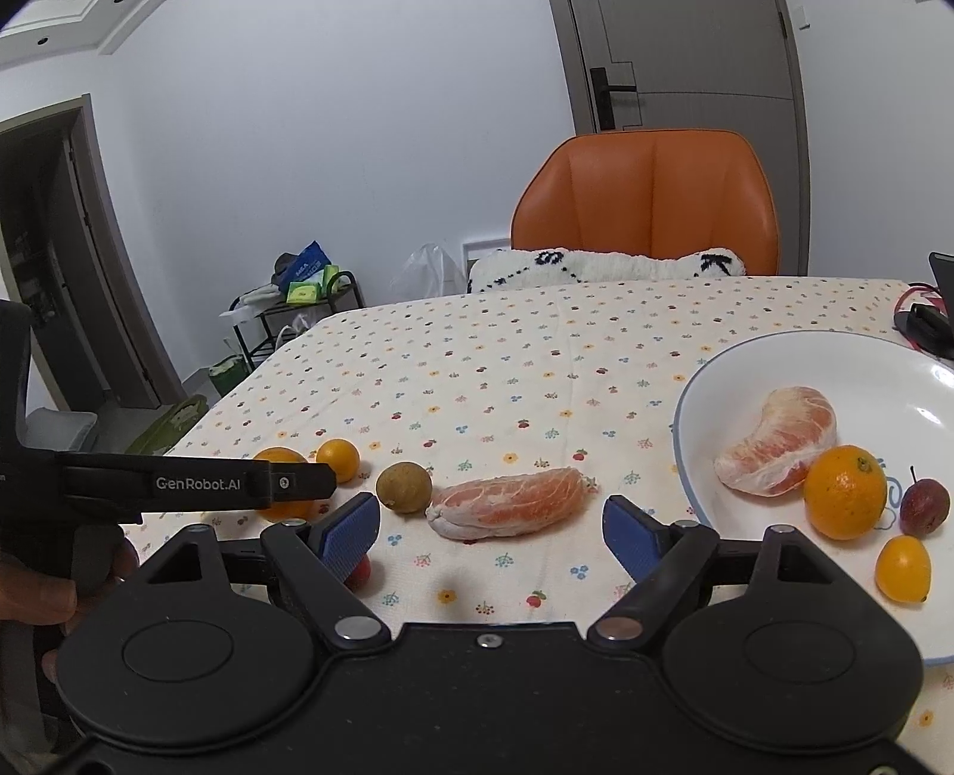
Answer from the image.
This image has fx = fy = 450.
Between the dimpled mandarin and the full white plate, the one closer to the camera is the dimpled mandarin.
The true width of the peeled pomelo wedge is 27 mm.
The object referred to as the peeled pomelo wedge is roughly 73 mm long.
